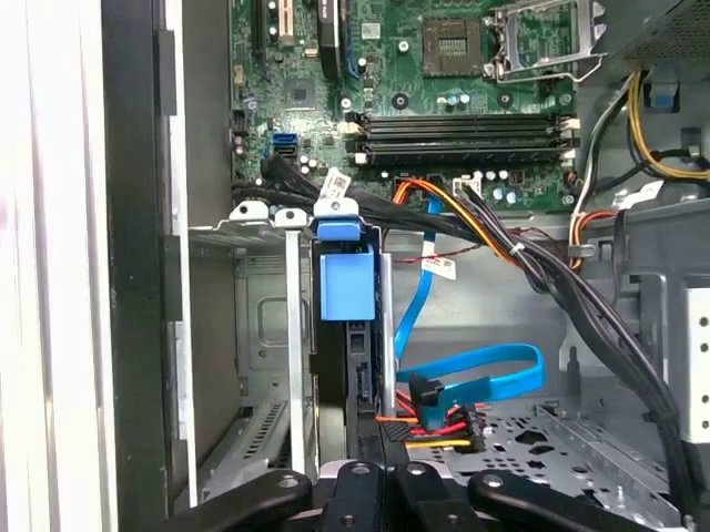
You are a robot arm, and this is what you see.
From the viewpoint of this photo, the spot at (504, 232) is 10.2 in away.
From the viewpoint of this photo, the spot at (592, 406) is 11.9 in away.
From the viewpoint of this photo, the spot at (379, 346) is 7.3 in away.
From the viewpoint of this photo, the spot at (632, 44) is 10.4 in away.
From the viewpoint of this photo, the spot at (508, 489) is 4.3 in away.
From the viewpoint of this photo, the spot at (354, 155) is 12.2 in away.
